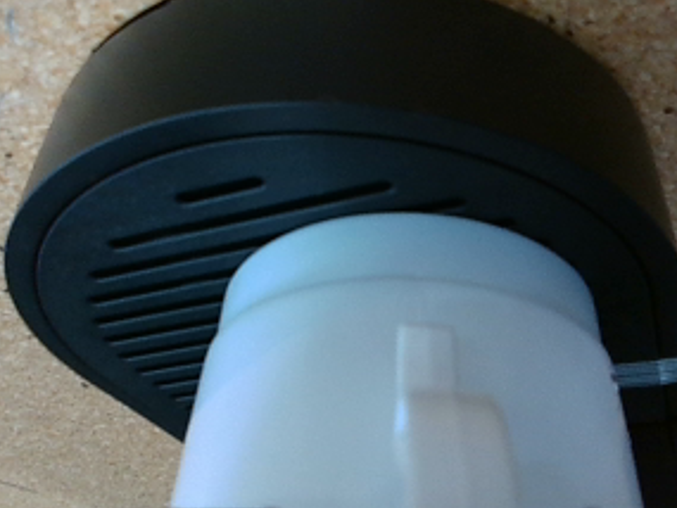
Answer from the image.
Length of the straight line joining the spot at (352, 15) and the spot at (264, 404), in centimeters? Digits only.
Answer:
5.3
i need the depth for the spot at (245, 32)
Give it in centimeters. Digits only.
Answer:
9.9
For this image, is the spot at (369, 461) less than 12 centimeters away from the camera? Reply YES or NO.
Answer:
YES.
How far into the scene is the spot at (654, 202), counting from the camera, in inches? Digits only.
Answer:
4.2
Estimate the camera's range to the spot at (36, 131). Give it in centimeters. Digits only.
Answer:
13.9
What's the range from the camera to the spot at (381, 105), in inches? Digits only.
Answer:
3.5
